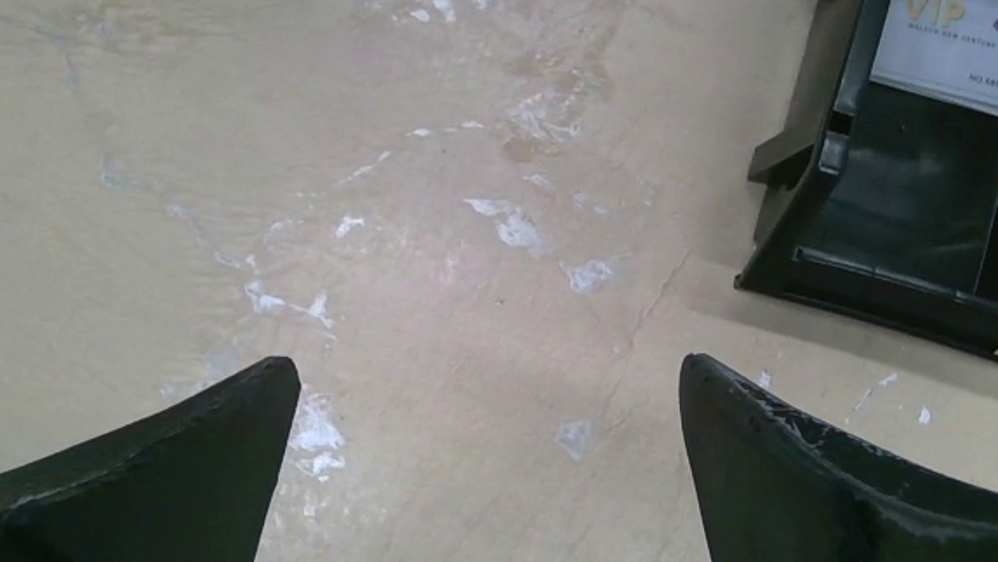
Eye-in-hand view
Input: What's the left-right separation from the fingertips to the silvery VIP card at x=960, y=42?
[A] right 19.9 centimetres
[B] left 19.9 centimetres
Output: A
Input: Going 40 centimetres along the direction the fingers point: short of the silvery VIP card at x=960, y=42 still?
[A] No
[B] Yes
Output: A
